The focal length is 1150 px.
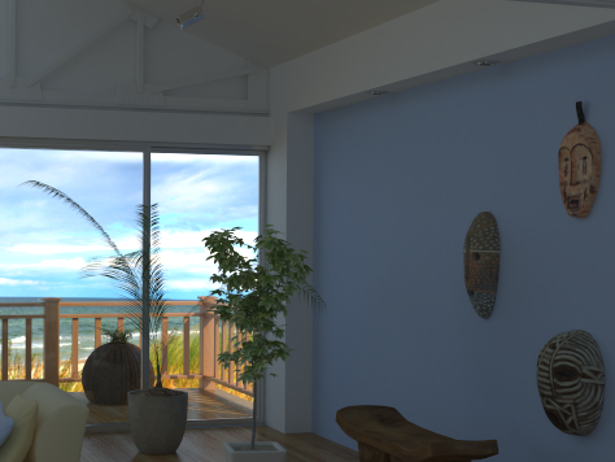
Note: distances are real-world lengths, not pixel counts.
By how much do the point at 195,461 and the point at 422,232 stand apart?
1.91m

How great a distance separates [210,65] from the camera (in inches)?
320

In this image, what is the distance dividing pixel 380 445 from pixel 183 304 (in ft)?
10.1

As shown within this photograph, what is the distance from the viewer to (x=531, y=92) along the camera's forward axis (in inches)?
219

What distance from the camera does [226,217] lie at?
26.9 feet

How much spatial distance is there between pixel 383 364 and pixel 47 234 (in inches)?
95.9

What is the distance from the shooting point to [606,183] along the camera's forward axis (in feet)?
16.5

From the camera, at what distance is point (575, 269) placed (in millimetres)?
5218

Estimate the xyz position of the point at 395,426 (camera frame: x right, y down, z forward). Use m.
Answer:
(0.42, 0.94, 5.57)

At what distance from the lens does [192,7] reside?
7.46 meters

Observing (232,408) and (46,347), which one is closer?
(46,347)

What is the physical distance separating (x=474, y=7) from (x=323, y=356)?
116 inches

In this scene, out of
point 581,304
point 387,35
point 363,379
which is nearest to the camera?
point 581,304

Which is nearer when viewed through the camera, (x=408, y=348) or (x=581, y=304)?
(x=581, y=304)

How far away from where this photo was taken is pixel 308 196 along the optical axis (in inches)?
314

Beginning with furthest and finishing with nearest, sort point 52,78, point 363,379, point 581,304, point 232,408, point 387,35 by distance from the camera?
point 232,408 > point 52,78 > point 363,379 > point 387,35 > point 581,304

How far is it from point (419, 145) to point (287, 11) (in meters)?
1.17

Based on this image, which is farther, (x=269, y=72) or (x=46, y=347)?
(x=269, y=72)

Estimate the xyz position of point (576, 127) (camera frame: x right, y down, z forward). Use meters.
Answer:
(1.17, -0.45, 5.16)

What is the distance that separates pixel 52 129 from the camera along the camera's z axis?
24.9 feet

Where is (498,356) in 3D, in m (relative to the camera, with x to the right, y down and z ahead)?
(0.94, 0.62, 5.78)

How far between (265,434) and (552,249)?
3.12m

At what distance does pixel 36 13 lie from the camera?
25.1 feet
